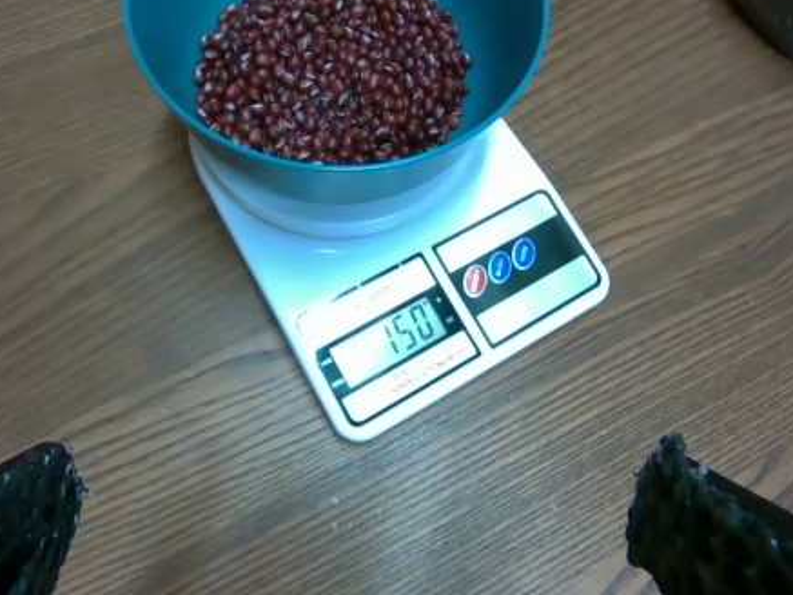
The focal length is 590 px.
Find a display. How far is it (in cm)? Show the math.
Location: (411, 325)
Opposite edges: (342, 369), (435, 313)
Size in the image = √((435 − 342)² + (369 − 313)²) = 109 px
Real size ≈ 5.0 cm
Depth = focal length × real size ÷ size in the image = 590 × 5.0 ÷ 109 = 27.1 cm
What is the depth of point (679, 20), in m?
0.369
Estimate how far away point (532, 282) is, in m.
0.281
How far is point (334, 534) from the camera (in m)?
0.253
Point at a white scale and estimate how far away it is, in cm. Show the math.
Location: (420, 280)
Opposite edges: (265, 297), (526, 150)
Size in the image = √((526 − 265)² + (297 − 150)²) = 300 px
Real size ≈ 15.0 cm
Depth = focal length × real size ÷ size in the image = 590 × 15.0 ÷ 300 = 29.5 cm
